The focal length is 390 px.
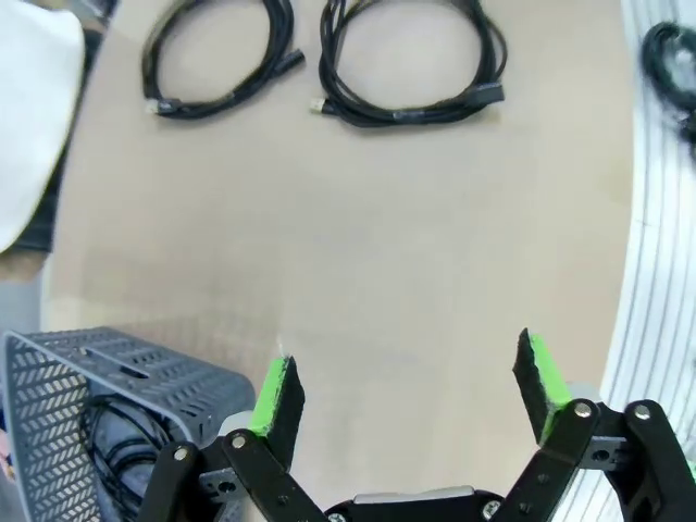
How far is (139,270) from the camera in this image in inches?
14.05

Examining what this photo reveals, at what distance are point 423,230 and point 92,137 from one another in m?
0.38

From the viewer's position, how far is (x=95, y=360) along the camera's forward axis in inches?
10.19

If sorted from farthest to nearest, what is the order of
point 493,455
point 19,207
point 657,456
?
point 19,207, point 493,455, point 657,456

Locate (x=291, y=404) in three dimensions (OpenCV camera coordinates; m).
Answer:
(-0.019, 0.046, 0.125)

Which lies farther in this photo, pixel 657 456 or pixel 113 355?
pixel 113 355

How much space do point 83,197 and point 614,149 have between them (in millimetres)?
546

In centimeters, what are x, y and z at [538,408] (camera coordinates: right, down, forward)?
(5.8, 4.3, 10.7)

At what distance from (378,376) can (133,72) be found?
41.2 cm

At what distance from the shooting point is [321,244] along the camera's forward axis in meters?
0.33

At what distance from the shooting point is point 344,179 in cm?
32.4

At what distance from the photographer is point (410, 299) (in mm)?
317

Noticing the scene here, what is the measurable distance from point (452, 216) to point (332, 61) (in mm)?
170

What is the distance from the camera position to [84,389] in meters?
0.36

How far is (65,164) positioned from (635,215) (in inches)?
27.86

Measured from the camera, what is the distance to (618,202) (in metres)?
0.29

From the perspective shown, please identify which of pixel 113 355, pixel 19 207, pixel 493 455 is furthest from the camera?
pixel 19 207

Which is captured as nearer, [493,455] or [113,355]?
[113,355]

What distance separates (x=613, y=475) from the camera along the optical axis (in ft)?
0.27

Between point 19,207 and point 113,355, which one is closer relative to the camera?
point 113,355

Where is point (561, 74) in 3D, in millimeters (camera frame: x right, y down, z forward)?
(193, -175, 293)

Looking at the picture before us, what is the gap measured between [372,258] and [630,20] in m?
0.54

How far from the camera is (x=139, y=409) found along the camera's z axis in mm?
322
